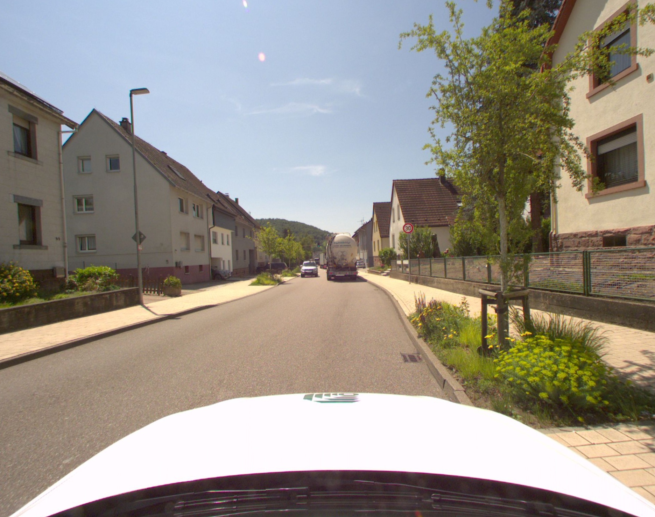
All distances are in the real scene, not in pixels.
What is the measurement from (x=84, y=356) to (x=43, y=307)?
4285 millimetres

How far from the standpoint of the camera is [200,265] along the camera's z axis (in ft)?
94.1

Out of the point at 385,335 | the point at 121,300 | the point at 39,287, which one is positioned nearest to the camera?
the point at 385,335

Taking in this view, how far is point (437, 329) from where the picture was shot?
19.9ft

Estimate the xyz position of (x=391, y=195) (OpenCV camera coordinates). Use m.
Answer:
(6.76, -6.55, 36.21)

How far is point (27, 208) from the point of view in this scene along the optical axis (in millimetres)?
12595

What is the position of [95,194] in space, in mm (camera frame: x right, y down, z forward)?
(-15948, -4303, 23339)

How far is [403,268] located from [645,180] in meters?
15.0

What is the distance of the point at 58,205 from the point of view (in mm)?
13330

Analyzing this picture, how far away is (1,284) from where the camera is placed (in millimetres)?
8539

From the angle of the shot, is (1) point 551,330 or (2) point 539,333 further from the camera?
(1) point 551,330

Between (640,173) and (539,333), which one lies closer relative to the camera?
(539,333)

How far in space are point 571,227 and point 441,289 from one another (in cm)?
539

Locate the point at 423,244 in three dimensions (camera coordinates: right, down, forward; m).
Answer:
(7.40, -1.04, 26.20)

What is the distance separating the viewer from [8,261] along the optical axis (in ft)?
36.6

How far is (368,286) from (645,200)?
13.5 m

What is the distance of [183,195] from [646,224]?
25703 mm

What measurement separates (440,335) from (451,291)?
821 cm

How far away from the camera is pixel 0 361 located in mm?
5156

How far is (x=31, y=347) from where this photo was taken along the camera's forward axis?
6024 millimetres

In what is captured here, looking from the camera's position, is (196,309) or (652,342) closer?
(652,342)

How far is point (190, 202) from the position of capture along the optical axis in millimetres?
26833

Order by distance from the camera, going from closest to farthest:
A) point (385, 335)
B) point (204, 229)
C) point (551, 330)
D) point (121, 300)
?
point (551, 330)
point (385, 335)
point (121, 300)
point (204, 229)
